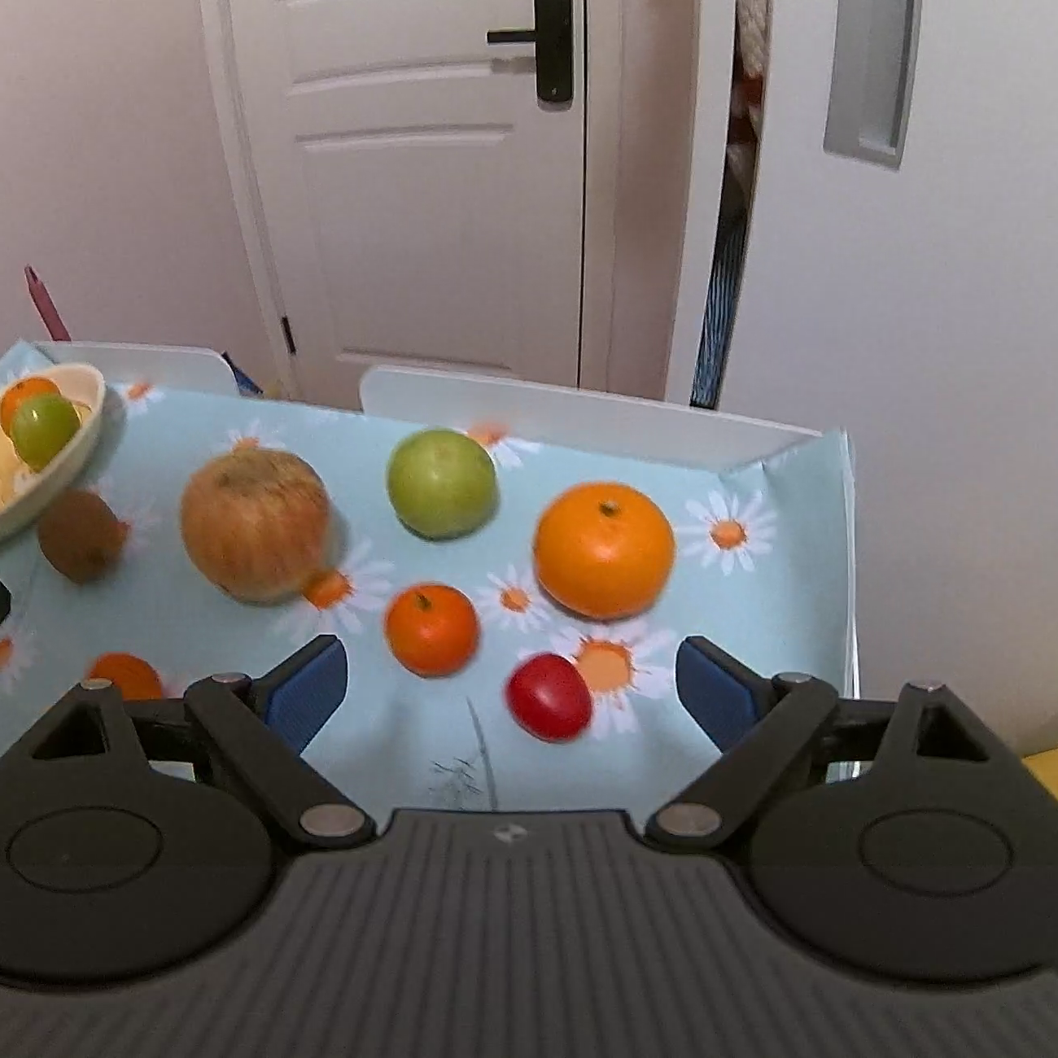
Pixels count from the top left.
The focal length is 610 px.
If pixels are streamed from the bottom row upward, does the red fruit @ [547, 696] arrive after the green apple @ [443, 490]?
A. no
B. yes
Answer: A. no
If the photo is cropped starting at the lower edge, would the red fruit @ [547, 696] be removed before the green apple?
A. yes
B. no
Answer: A. yes
